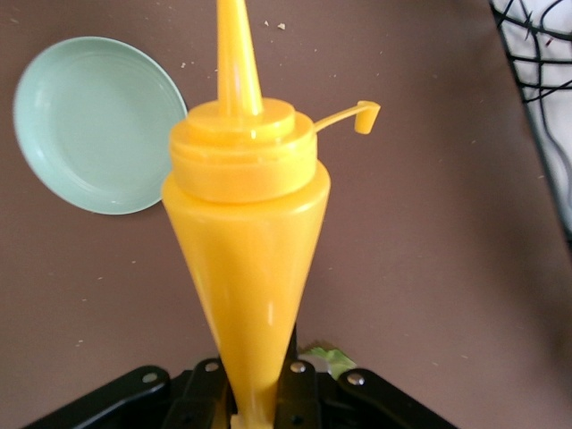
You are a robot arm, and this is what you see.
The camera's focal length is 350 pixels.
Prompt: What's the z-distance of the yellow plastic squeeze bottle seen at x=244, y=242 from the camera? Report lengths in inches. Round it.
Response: The camera is 3 inches from the yellow plastic squeeze bottle seen at x=244, y=242.

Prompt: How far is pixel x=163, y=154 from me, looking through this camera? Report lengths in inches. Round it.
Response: 17 inches or so.

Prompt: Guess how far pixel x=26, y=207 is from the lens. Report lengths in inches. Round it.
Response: I'd say 18 inches.

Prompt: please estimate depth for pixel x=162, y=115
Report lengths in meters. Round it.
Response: About 0.41 meters from the camera.

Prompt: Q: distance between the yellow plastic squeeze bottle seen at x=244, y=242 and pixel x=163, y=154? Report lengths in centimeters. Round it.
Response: About 39 centimeters, straight-line.

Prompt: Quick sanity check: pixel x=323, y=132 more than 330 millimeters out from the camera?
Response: Yes

